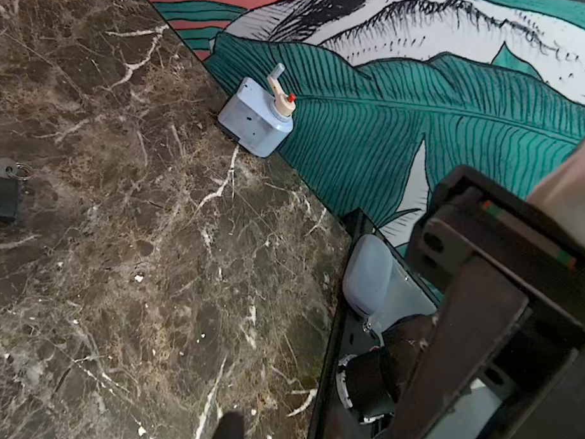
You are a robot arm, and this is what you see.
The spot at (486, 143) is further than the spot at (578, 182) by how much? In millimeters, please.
564 millimeters.
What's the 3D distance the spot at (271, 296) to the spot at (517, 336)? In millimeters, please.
Close to 378 millimeters.
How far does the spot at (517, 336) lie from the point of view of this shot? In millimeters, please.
It's about 143 millimeters away.
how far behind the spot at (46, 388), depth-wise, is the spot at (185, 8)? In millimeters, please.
By about 342 millimeters.
